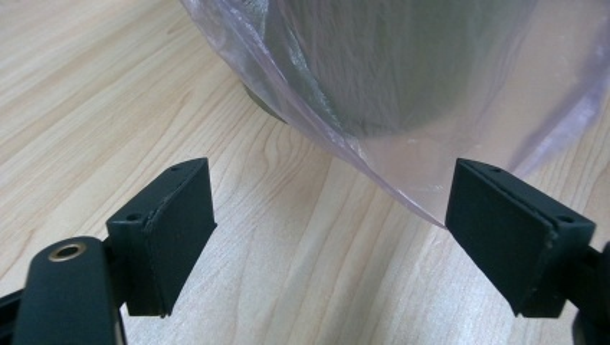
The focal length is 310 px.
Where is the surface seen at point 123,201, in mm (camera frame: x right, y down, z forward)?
(-95, 15, 162)

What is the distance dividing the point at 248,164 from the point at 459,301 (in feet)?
0.393

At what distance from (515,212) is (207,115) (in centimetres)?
16.9

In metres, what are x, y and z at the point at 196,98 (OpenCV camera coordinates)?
(-0.070, -0.048, 0.201)

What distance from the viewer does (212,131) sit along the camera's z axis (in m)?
0.185

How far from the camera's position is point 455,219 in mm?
92

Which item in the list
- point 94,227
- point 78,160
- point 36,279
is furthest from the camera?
point 78,160

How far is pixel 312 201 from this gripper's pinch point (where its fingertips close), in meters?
0.045

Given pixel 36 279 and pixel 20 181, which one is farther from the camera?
pixel 20 181

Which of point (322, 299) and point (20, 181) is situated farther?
point (20, 181)

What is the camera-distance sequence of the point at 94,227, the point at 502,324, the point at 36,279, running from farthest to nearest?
the point at 94,227, the point at 502,324, the point at 36,279

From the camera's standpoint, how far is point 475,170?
0.278ft

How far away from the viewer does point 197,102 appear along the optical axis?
19.9 cm

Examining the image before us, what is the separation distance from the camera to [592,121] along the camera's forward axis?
0.179m

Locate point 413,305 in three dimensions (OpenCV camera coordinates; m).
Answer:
(0.045, 0.056, 0.130)

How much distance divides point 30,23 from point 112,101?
0.459 feet

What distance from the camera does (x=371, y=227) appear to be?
0.149 m

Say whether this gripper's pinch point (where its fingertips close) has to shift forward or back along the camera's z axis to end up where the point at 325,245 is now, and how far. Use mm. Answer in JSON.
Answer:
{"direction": "forward", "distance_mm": 32}

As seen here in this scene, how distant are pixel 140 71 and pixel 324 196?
162mm

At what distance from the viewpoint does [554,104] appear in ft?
0.600

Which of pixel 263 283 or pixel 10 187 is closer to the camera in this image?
pixel 263 283

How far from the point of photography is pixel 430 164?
6.58 inches

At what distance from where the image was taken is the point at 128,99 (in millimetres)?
204

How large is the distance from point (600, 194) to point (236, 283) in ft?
0.600

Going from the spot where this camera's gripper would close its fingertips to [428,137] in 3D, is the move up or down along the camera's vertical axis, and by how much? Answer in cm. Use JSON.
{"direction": "up", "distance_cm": 2.7}

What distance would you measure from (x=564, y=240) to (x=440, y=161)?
11.0 cm

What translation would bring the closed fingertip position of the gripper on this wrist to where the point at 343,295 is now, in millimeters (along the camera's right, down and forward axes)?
(7, 45, 20)
